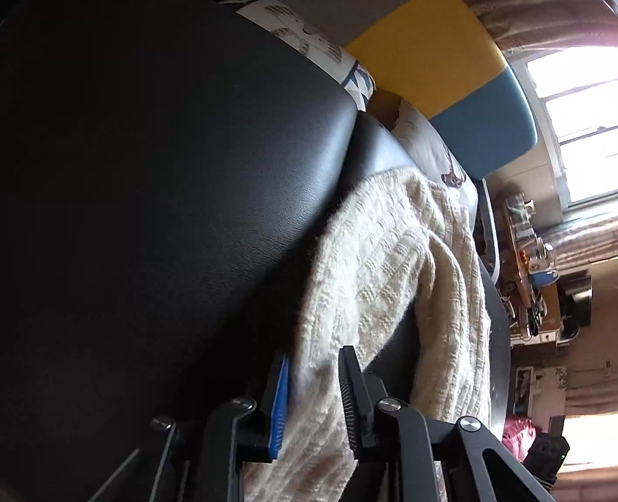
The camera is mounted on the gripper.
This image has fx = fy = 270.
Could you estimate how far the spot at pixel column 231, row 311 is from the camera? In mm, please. 158 millimeters.
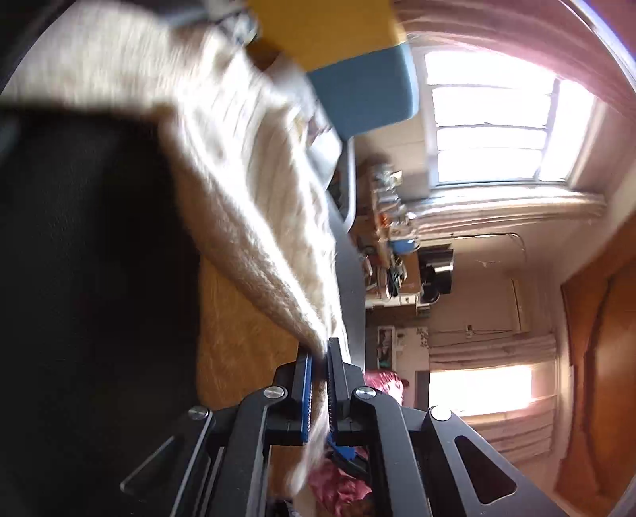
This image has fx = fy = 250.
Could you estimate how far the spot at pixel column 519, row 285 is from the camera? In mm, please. 2463 millimeters.
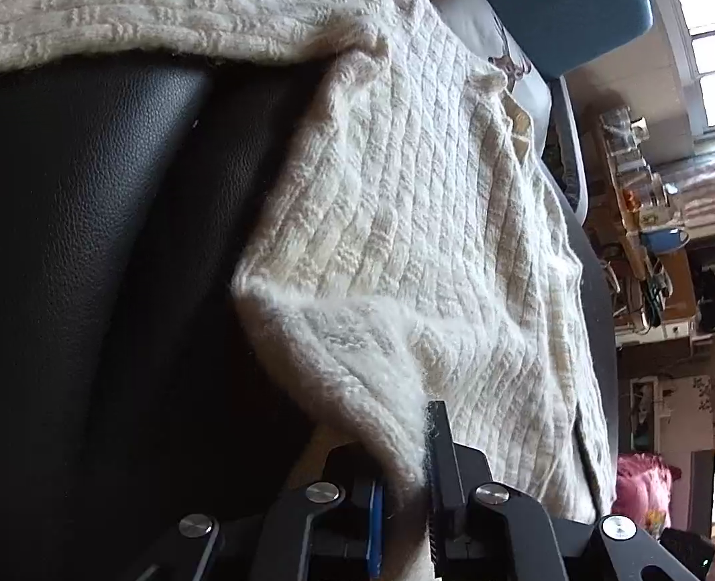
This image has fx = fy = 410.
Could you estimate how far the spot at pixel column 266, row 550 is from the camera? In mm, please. 61 millimeters.
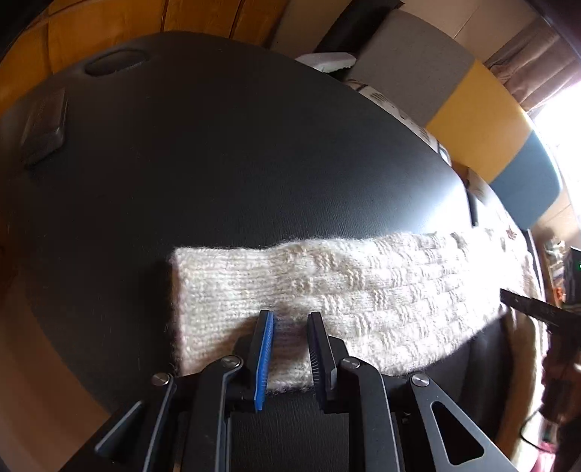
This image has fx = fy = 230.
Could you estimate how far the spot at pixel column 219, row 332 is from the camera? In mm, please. 105 millimeters.
